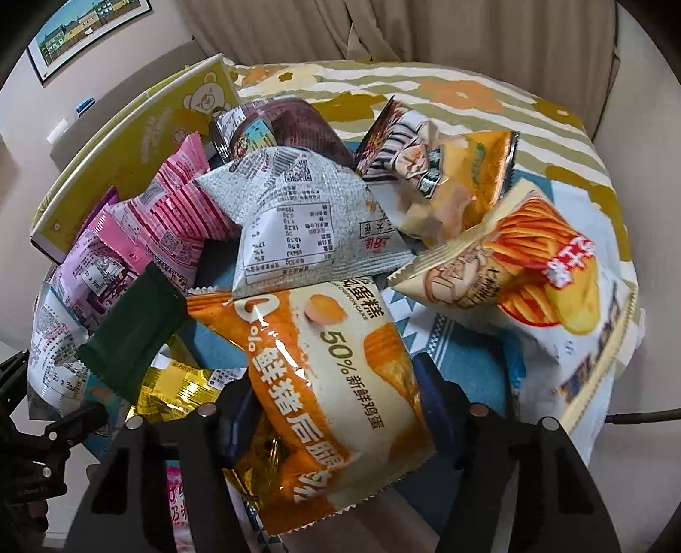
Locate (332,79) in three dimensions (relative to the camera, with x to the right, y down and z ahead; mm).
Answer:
(-31, -766, 809)

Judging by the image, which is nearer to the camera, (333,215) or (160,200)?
(333,215)

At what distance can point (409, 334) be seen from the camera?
0.475ft

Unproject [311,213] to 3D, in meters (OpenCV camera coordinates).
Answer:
(-0.013, -0.029, 0.116)

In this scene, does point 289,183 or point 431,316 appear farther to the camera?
point 431,316

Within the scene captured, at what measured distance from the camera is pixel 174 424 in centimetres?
6.1

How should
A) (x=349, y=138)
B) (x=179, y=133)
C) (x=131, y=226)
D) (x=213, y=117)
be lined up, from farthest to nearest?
(x=349, y=138) → (x=213, y=117) → (x=179, y=133) → (x=131, y=226)

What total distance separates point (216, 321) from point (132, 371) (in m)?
0.09

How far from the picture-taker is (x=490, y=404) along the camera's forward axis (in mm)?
116

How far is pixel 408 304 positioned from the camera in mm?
153

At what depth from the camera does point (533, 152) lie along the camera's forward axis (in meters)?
0.46

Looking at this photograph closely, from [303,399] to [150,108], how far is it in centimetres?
29.8

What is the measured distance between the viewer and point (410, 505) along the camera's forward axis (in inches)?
3.78

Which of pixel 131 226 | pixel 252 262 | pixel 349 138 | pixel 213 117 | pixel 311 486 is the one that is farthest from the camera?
pixel 349 138

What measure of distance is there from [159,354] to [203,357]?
3.7cm

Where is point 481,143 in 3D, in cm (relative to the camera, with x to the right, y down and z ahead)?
(8.6, -8.3, 12.9)

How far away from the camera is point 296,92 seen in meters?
0.79

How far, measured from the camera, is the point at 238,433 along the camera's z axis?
0.213 feet

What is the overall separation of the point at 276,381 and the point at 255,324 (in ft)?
0.07

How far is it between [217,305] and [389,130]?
146mm

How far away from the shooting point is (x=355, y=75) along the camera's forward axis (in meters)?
0.80

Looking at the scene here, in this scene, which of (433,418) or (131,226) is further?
(131,226)

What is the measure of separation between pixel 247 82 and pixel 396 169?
126.3cm
